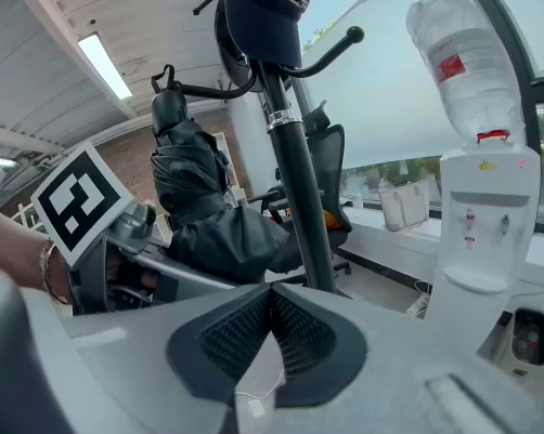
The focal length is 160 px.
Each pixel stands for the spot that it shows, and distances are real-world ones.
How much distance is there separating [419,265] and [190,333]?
1.14 m

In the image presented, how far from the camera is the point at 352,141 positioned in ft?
4.15

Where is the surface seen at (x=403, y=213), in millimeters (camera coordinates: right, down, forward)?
(774, -6, 807)

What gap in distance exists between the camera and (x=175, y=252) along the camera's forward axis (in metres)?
0.14

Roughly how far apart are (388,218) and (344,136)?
551 mm

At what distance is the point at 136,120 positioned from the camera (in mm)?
2140

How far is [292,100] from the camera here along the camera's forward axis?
65.65 inches

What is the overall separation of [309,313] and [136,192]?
11.900ft

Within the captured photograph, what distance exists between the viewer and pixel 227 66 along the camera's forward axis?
0.658 feet

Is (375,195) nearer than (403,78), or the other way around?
(403,78)

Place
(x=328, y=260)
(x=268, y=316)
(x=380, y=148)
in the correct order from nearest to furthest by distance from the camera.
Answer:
1. (x=268, y=316)
2. (x=328, y=260)
3. (x=380, y=148)

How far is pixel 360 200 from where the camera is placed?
1253 millimetres

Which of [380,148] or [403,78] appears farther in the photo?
[380,148]

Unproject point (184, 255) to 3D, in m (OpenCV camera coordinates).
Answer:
(-0.074, 0.034, 0.130)

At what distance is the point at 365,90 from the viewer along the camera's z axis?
3.132 feet

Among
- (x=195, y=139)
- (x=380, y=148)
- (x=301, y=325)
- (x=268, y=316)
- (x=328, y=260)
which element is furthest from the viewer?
(x=380, y=148)

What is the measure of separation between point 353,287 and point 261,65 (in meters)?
1.27

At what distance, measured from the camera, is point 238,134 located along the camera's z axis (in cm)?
289.7

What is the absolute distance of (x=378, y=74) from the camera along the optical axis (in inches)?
31.50

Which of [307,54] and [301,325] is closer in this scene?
[301,325]

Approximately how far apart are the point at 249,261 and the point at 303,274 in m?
1.08

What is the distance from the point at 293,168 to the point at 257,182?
9.270 ft

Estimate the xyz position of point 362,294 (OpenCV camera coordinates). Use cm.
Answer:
(59.3, 52.6, 95.5)
